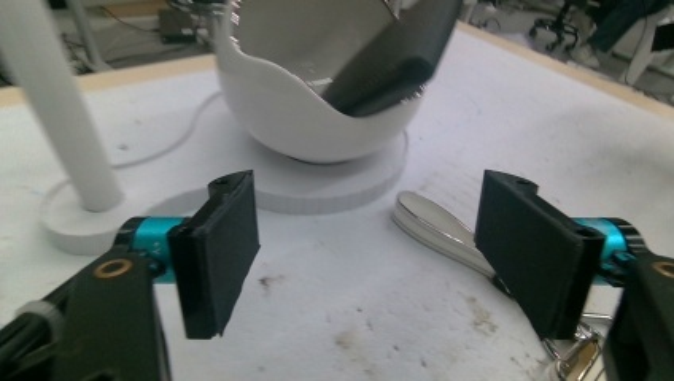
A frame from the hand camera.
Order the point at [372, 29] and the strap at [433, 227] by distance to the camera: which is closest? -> That would be the strap at [433, 227].
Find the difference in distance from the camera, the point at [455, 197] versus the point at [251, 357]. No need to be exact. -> 4 inches farther.
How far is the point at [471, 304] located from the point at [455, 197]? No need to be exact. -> It comes to 3 inches.
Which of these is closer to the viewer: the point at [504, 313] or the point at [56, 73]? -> The point at [56, 73] is nearer the lens.
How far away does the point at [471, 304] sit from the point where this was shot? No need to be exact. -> Roughly 7 inches.
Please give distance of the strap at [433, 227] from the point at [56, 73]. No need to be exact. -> approx 8 inches
